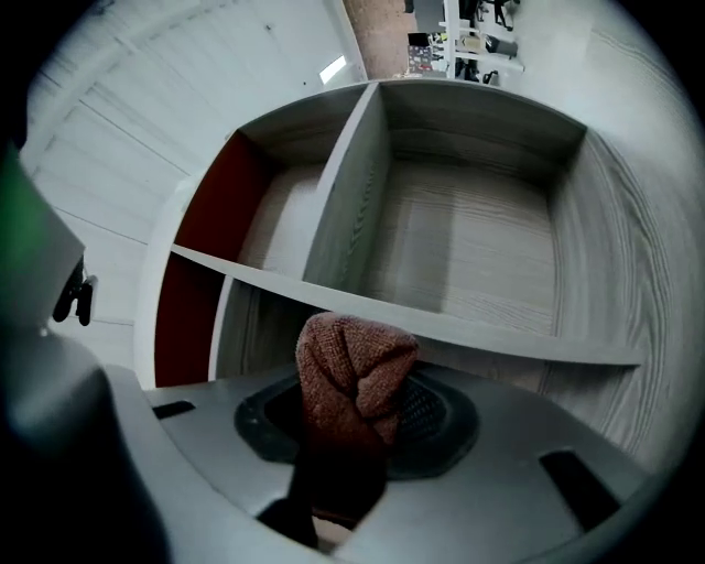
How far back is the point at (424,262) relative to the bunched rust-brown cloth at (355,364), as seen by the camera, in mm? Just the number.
131
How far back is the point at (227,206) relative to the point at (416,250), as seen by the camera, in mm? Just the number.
54
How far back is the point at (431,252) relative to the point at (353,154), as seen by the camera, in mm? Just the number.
82
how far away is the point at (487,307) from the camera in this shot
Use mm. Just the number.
169
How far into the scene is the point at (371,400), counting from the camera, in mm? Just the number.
69
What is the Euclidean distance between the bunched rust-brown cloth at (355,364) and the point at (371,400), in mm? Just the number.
21
